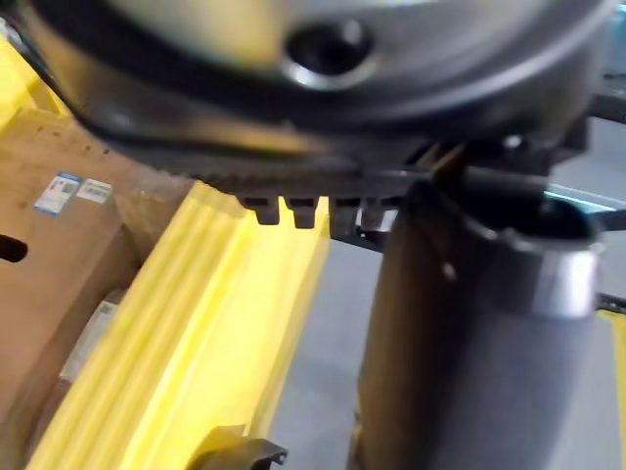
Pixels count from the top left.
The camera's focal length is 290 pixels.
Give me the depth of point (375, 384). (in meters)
Maybe 0.065 m.
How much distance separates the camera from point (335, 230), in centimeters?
It's about 11.2 cm away.
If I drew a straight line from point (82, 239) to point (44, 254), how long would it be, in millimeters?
Straight line: 47 mm.
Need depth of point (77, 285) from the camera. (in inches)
Its depth is about 13.3 in.
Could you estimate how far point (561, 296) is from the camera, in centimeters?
I'd estimate 4.2 cm.
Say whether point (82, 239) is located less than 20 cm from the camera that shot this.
no
